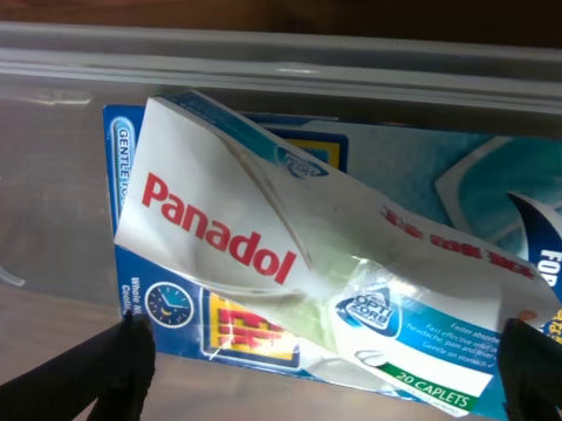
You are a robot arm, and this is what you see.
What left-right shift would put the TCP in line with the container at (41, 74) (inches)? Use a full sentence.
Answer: The lateral move that lines the hand up with the container at (41, 74) is 5 in to the left.
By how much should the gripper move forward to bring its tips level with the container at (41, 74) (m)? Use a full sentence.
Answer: In the pointing direction, the distance still to close between the jaws and the container at (41, 74) is 0.11 m.
